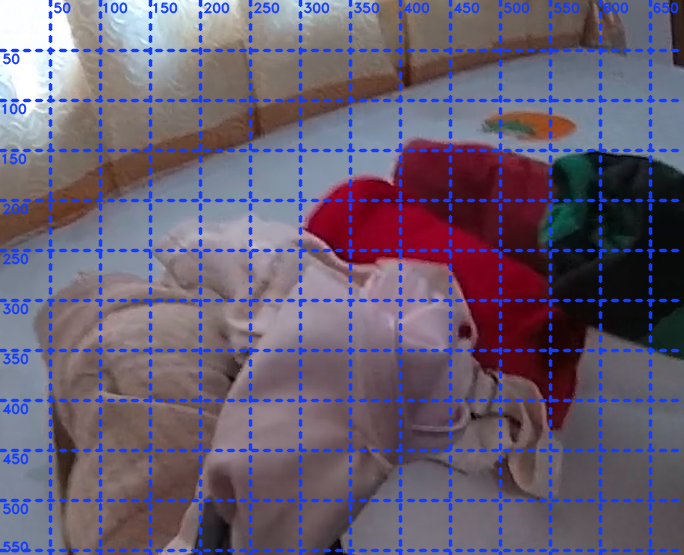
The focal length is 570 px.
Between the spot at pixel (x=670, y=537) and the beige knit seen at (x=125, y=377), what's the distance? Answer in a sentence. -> The vector from the spot at pixel (x=670, y=537) to the beige knit seen at (x=125, y=377) has a length of 188mm.
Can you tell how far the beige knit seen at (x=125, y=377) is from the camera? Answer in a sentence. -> The distance between the lens and the beige knit seen at (x=125, y=377) is 171mm.
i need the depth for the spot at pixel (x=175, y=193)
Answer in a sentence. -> The camera is separated from the spot at pixel (x=175, y=193) by 491mm.
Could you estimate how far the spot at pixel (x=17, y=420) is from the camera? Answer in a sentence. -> The camera is separated from the spot at pixel (x=17, y=420) by 259mm.
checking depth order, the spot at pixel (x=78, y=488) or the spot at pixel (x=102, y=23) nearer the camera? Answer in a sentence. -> Comparing the spot at pixel (x=78, y=488) with the spot at pixel (x=102, y=23), the nearer to the camera is the spot at pixel (x=78, y=488).
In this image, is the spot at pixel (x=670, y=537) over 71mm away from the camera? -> Yes
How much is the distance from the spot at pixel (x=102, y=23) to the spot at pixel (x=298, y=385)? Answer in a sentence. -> A string stretched from the spot at pixel (x=102, y=23) to the spot at pixel (x=298, y=385) would measure 466mm.
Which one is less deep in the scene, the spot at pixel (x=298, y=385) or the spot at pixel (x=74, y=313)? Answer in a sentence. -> When the spot at pixel (x=298, y=385) and the spot at pixel (x=74, y=313) are compared by distance to the camera, the closer is the spot at pixel (x=298, y=385).
